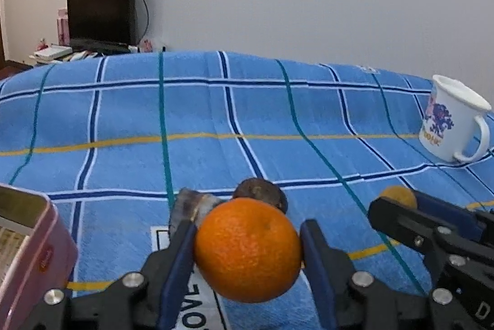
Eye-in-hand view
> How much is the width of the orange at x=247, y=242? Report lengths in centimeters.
about 4.2 cm
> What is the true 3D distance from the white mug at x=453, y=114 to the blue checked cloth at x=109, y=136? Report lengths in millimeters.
about 406 mm
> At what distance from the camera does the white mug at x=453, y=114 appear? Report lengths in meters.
about 0.279 m
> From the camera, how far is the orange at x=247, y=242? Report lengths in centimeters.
about 9.8 cm
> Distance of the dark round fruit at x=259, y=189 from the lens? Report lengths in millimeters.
about 197 mm
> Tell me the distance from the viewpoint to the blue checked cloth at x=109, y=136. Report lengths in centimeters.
about 25.8 cm
